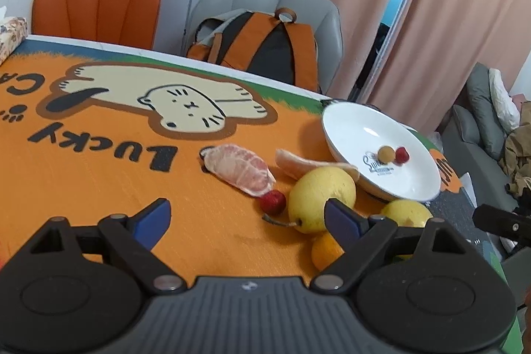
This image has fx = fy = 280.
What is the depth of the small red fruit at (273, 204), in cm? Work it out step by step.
Actual size ≈ 2.4 cm
Endpoints: (268, 192), (278, 214)
Apparent size = √((278 − 268)² + (214 − 192)²) = 24 px
Distance from the camera = focal length × actual size ÷ apparent size = 280 × 2.4 ÷ 24 = 28.0 cm
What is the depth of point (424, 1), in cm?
122.1
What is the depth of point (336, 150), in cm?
31.4
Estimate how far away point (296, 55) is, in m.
0.707
